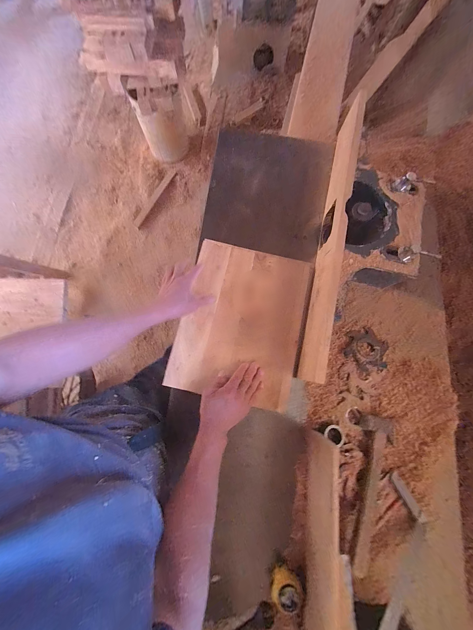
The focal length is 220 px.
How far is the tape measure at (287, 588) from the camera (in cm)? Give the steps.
Opposite edges: (286, 563), (286, 614)
True size across the view ≈ 9.8 cm
Size in pixels = 614 − 563 = 51 px
Distance = focal length × true size ÷ size in pixels = 220 × 9.8 ÷ 51 = 42.3 cm
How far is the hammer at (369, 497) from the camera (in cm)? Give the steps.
Opposite edges: (371, 414), (364, 577)
True size across the view ≈ 34.3 cm
Size in pixels = √((371 − 364)² + (577 − 414)²) = 163 px
Distance = focal length × true size ÷ size in pixels = 220 × 34.3 ÷ 163 = 46.3 cm
